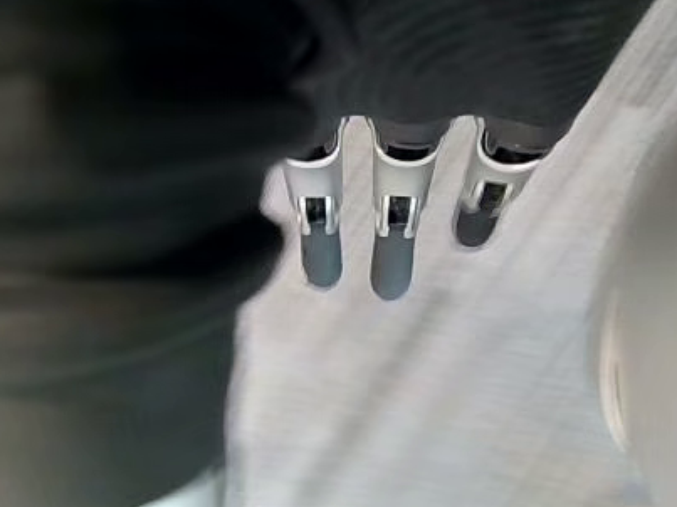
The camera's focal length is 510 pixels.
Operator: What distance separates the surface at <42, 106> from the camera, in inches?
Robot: Somewhere near 1.6 in.
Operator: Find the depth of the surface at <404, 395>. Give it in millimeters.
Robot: 563 mm or so.
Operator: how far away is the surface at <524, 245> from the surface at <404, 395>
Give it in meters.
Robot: I get 0.215 m.
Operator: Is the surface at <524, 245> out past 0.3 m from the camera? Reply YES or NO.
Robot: YES
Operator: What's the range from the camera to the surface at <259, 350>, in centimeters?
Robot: Around 63.9 cm.
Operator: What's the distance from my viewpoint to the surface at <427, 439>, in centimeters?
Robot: It's roughly 54.2 cm from the lens.
